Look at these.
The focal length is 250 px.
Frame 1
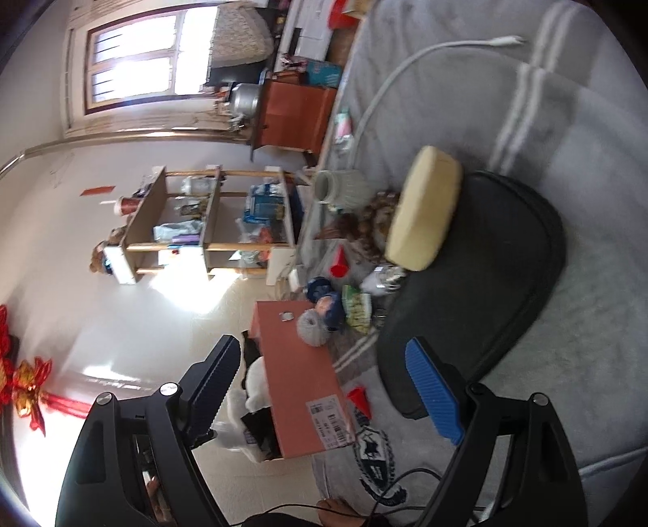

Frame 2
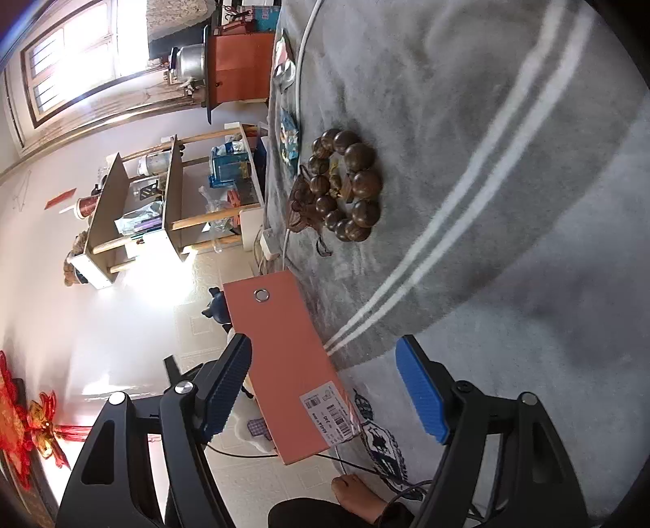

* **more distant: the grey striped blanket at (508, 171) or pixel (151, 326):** Pixel (151, 326)
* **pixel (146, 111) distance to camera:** 0.907 m
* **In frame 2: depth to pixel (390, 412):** 0.206 m
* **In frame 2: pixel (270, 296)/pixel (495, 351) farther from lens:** Pixel (270, 296)
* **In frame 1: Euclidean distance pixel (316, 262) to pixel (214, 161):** 1.353 m
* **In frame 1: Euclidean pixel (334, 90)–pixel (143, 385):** 1.587 m
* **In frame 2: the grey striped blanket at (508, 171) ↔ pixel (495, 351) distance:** 0.077 m
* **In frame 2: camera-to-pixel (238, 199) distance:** 0.759 m
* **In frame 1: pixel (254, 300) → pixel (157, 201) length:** 0.666 m
